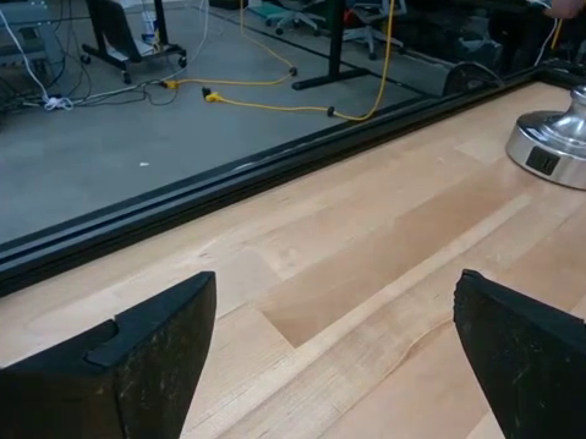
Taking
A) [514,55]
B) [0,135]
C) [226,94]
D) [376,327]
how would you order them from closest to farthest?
[376,327] → [514,55] → [0,135] → [226,94]

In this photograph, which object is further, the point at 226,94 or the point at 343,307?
the point at 226,94

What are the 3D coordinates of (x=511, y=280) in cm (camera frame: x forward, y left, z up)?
(29.6, -16.6, -4.7)

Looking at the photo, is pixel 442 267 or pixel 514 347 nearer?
pixel 514 347

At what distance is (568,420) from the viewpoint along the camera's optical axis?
0.065 meters

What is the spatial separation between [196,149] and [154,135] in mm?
280

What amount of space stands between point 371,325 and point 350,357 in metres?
0.029

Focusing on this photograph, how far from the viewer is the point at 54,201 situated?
65.69 inches

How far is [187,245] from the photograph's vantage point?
31.2 cm

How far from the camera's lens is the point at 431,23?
338.1 centimetres

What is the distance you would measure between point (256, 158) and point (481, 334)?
0.318 meters

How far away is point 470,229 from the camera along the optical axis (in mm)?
342

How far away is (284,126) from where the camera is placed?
90.82 inches

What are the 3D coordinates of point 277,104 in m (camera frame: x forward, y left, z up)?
(2.546, 0.101, 0.736)

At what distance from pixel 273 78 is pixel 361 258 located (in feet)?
9.132

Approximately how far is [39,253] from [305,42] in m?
3.739

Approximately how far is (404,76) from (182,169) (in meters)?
2.029

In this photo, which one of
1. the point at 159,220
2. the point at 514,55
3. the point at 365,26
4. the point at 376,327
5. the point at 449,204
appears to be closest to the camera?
the point at 376,327

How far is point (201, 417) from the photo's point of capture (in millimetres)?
210

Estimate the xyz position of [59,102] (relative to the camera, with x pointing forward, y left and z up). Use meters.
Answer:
(2.363, 1.387, 0.697)

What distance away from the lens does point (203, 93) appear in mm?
2604

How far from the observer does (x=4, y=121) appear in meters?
2.192

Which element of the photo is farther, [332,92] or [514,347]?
[332,92]
